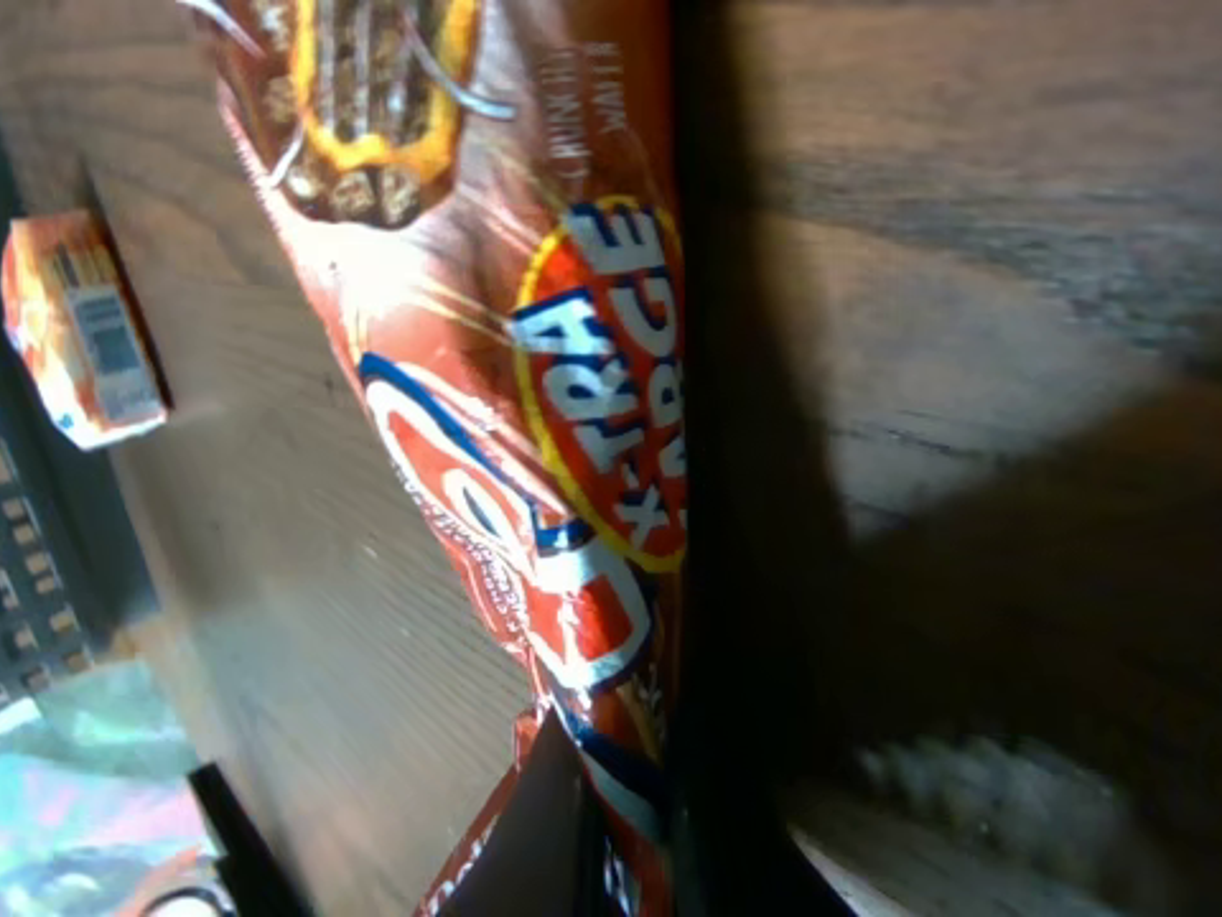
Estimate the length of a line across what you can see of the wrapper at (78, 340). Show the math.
True size ≈ 7.6 cm
Edges: (30, 220), (118, 440)
Apparent size = √((118 - 30)² + (440 - 220)²) = 237 px
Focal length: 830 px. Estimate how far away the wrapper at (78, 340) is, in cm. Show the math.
Distance from the camera = focal length × true size / apparent size = 830 × 7.6 / 237 = 26.6 cm
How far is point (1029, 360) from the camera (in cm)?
5.4
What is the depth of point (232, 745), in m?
0.47
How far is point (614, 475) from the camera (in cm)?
6.9
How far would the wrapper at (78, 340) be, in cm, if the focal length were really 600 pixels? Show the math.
Distance from the camera = focal length × true size / apparent size = 600 × 7.6 / 237 = 19.2 cm
